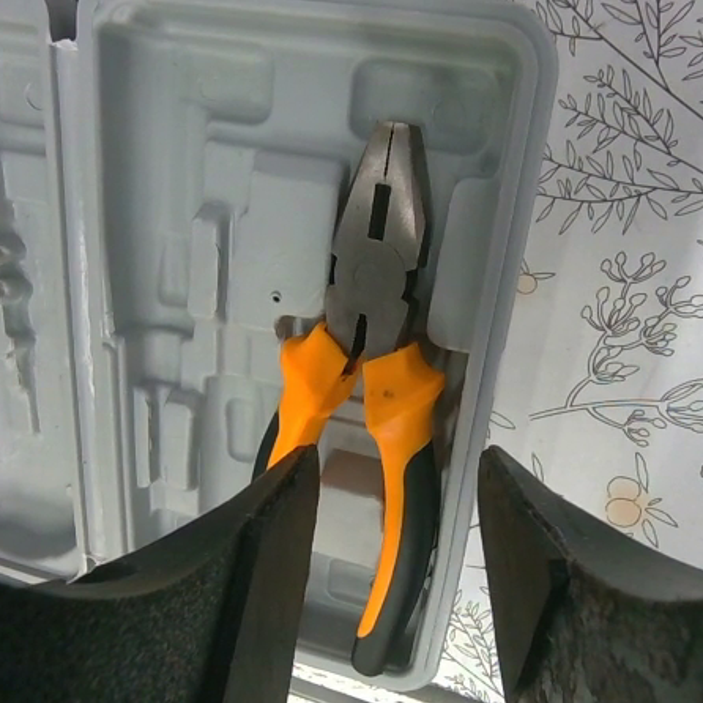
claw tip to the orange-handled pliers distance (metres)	0.052
